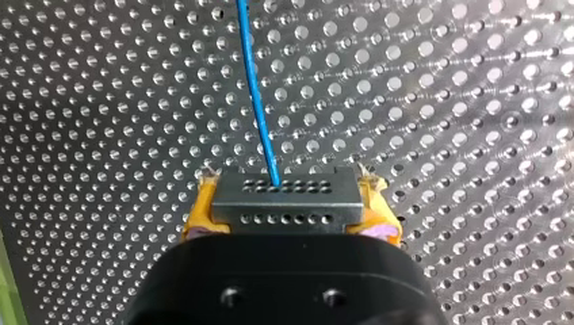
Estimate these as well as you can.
the point at (x=550, y=175) or the point at (x=99, y=279) in front ... the point at (x=550, y=175)
the point at (x=297, y=228) camera range ... 11.5 centimetres
nearer the camera, the point at (x=81, y=186) or the point at (x=167, y=87) ... the point at (x=167, y=87)
depth margin the point at (x=253, y=164) over the point at (x=550, y=222) ... 5.3 centimetres
